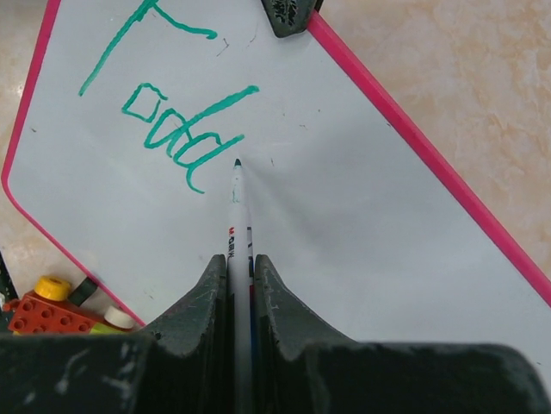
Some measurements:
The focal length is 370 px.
i need the depth for the surface at 71,48
Measure in cm. 18.9 centimetres
Which is the more distant of the surface at 133,328 and the surface at 464,213? the surface at 133,328
the surface at 321,105 further than 9 centimetres from cam yes
Estimate how far from the lens the surface at 476,88 is. Measure in cm. 43.5 centimetres
I'm checking: the surface at 212,218 further than 12 centimetres from the camera? yes
